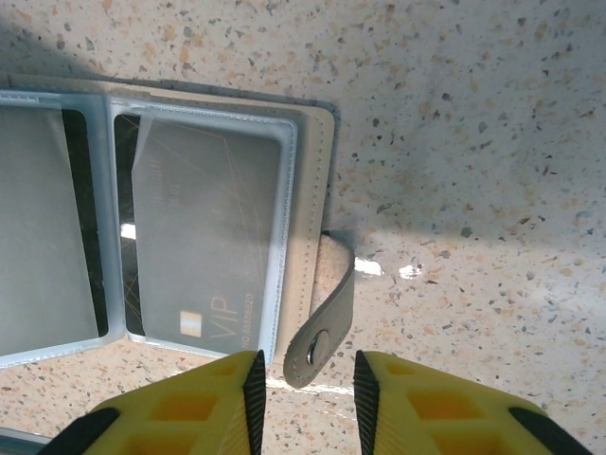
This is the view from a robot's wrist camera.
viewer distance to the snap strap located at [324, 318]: 100 mm.
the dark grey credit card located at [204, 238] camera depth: 137 mm.
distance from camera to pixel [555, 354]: 137 mm.
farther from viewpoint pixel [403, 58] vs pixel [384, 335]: Pixel [384, 335].
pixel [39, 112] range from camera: 115 mm.
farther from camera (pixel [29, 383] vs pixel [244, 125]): Pixel [29, 383].
